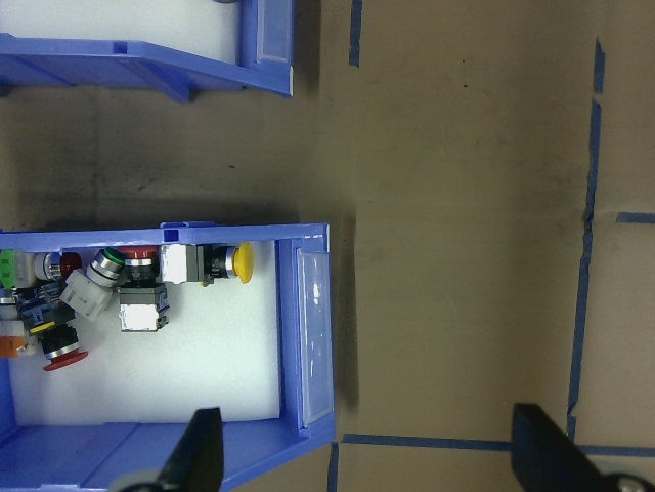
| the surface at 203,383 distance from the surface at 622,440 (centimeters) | 41.4 |
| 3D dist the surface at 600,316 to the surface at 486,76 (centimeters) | 25.1 |
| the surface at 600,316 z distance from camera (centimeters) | 45.3 |
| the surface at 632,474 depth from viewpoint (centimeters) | 45.9 |
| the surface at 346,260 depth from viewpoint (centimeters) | 44.7 |
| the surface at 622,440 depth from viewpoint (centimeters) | 46.8 |
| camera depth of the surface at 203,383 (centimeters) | 43.5 |
